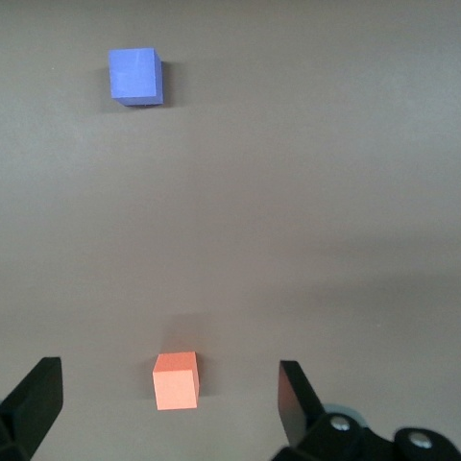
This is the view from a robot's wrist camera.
**If this picture were projected onto a translucent screen, which side would the blue block at (134, 67) be on for someone watching from behind it: right or left?
A: right
B: left**
A: right

**If this photo were printed and then turned round through a full circle, which side would the blue block at (134, 67) be on, left or right?
A: right
B: left**
B: left

